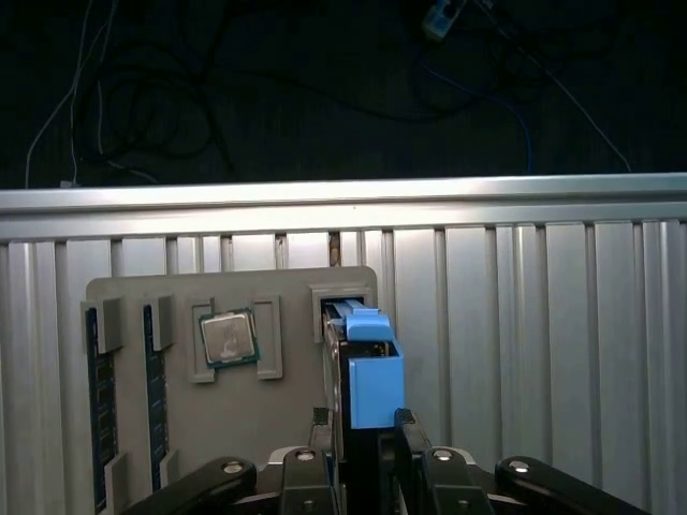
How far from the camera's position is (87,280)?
30.7cm

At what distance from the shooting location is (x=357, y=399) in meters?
0.158

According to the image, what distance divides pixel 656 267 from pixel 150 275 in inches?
15.35

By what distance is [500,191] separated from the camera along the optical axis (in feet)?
1.063

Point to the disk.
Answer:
(365,377)

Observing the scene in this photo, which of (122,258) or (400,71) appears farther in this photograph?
(400,71)

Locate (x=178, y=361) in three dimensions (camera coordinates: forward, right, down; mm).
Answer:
(304, -118, 70)

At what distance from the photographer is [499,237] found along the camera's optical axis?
0.326 m

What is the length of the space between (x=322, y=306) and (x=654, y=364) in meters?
0.269

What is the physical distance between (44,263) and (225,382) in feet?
0.517

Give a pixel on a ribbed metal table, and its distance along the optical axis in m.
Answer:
(538, 321), 0.328 m

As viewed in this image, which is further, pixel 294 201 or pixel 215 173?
pixel 215 173

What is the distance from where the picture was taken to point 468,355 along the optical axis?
1.065 ft

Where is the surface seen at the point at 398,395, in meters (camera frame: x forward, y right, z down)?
(0.159, 0.021, 0.050)

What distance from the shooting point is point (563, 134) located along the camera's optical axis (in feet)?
3.871

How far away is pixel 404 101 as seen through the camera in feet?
3.753

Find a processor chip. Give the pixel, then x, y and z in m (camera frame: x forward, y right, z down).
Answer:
(228,339), at (0.294, -0.080, 0.053)

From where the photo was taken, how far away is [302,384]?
0.309 m

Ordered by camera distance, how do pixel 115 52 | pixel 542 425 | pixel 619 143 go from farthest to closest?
1. pixel 619 143
2. pixel 115 52
3. pixel 542 425

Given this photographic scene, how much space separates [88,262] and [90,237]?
18mm

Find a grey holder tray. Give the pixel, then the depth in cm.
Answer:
(286, 418), 30.8 cm
